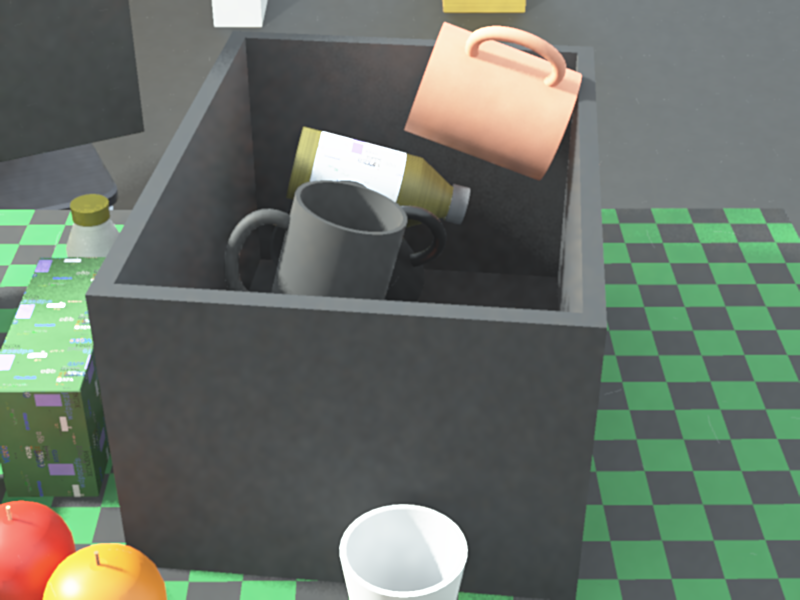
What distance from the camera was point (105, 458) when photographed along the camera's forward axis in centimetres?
93.9

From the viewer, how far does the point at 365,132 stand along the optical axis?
1.09m

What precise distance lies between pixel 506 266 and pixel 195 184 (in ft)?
1.11

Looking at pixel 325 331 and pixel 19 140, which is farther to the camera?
pixel 19 140

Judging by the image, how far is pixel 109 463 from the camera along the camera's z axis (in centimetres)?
94.7

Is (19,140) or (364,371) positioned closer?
(364,371)

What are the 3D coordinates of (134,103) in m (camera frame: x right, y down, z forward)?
(-0.237, -0.175, 1.136)

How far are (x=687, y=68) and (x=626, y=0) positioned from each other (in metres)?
0.56

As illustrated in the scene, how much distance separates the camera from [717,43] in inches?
154.76

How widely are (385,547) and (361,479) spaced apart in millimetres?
46

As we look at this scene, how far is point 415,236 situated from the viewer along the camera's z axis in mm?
1145

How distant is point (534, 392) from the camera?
0.74 meters

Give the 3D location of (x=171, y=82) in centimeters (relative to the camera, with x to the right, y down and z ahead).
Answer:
(-66.0, -62.9, 368.2)

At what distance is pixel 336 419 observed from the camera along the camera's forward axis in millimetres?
770

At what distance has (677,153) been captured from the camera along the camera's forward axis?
10.905 ft

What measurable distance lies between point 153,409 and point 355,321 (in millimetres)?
147
